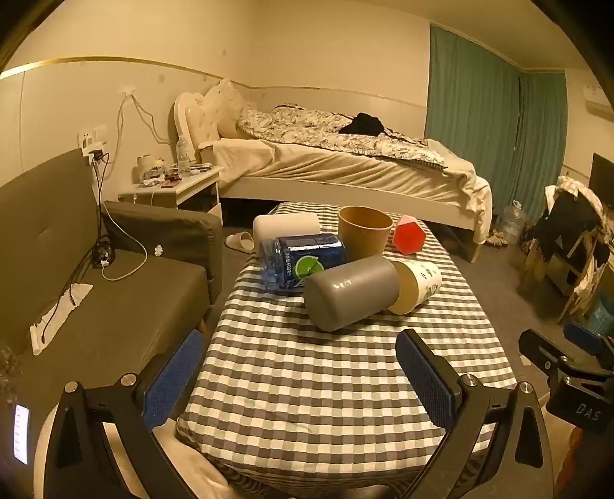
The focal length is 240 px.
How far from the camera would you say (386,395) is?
0.199 meters

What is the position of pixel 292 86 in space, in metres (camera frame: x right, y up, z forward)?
(-0.060, 2.044, 2.177)

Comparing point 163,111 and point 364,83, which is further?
point 364,83

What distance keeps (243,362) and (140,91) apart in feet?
4.527

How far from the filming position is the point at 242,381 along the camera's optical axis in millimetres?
208

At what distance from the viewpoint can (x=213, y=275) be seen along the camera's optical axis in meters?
0.764

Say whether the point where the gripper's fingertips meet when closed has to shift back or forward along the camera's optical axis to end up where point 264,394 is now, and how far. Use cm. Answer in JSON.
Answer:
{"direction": "forward", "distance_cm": 6.8}

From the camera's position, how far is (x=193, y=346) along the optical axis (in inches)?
3.87

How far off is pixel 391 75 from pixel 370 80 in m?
0.276

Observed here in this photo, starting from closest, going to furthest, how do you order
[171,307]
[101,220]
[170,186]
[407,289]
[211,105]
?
[407,289] < [171,307] < [101,220] < [170,186] < [211,105]

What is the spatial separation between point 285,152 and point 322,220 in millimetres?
929

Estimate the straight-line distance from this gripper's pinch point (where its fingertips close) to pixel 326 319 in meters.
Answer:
0.119

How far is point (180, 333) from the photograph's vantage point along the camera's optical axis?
58.4 cm

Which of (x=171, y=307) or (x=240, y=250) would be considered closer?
(x=171, y=307)

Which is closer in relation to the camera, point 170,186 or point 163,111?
point 170,186

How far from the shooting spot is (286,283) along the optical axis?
11.77 inches

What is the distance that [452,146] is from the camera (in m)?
2.245

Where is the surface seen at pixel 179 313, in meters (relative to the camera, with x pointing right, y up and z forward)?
(-0.325, -0.137, 0.579)

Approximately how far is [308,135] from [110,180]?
1.183 meters

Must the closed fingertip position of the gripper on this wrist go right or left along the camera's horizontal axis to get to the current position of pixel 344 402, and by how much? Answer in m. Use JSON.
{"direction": "right", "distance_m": 0.045}

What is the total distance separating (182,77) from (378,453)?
73.58 inches

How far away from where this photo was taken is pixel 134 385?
0.198 feet

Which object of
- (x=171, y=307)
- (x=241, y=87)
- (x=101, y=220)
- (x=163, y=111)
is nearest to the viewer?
(x=171, y=307)

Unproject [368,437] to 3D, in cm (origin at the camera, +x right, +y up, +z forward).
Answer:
(6.3, -15.6, 16.2)

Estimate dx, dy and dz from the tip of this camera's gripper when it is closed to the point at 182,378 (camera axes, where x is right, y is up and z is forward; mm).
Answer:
(-50, -15, -46)

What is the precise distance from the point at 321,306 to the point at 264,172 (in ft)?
4.079

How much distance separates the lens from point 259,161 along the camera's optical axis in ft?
4.258
